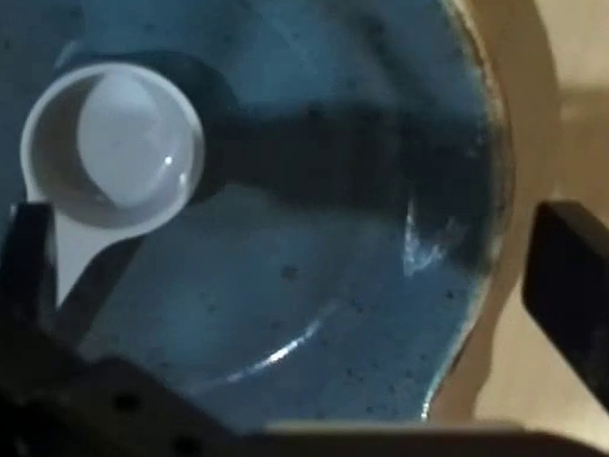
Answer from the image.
spatial distance the handle at (82, 253) to the spot at (192, 45): 2 in
less depth (the handle at (82, 253) vs the spot at (68, 440)): The spot at (68, 440)
camera-nearest of the spot at (23, 323) and the pale scoop at (130, 139): The spot at (23, 323)
